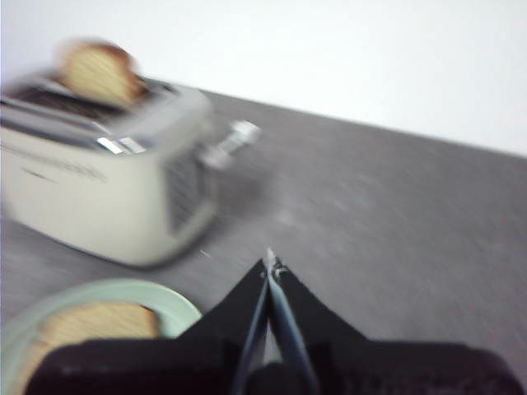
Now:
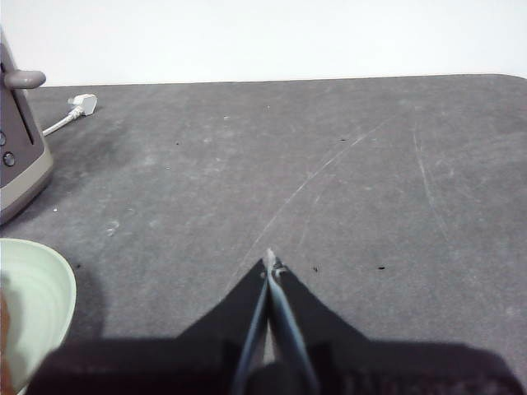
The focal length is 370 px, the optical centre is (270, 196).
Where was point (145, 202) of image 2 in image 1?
hidden
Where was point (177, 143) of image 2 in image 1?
[313, 201]
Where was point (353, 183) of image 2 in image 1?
[474, 315]
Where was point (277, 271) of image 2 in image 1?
on the gripper
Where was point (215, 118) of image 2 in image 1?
[354, 177]
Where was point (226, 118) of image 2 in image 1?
[363, 177]
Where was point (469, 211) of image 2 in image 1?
out of view
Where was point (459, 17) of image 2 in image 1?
out of view
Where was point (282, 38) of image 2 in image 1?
[447, 98]
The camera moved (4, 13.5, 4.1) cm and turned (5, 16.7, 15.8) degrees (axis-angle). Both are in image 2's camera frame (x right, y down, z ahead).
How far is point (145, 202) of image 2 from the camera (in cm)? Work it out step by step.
In image 1: hidden, so can't triangulate
Depth ~ 39.6 cm
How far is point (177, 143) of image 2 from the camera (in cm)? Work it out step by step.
In image 1: (313, 201)
Lens distortion: small
Corrected for the turn = (313, 201) rotated by (-5, -16.7, -15.8) degrees = (210, 236)
Shift in y = 236 - 143 = 93 px
Pixels from centre = 236 - 196 = 40 px
Depth = (focal length * move down - pixels from centre * move ahead) / shift = (370 * 13.5 - 40 * 4.1) / 93 = (4995 - 164) / 93 = 4831 / 93 = 51.9 cm
